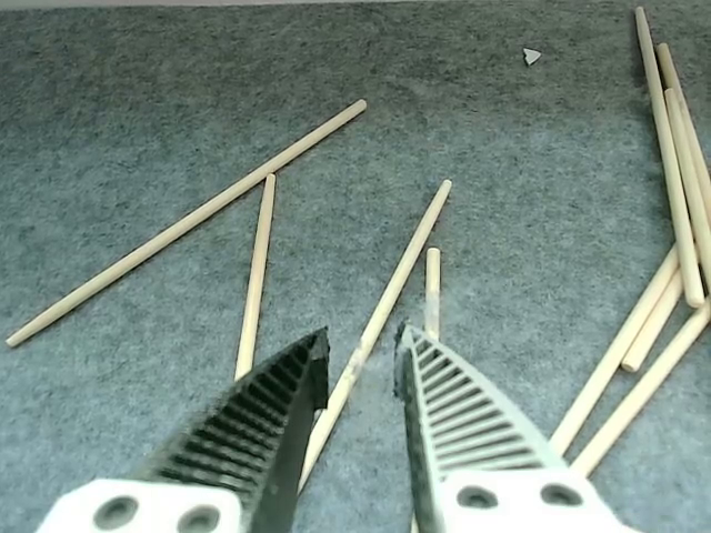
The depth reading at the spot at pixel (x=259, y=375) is 114 mm.
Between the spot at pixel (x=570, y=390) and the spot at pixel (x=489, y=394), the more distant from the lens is the spot at pixel (x=570, y=390).
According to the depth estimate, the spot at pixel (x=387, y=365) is 193 mm from the camera.
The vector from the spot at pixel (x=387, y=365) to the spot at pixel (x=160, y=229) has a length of 109 mm.
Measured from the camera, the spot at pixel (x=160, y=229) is 211 mm away.
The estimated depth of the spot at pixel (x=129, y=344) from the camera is 193 mm.
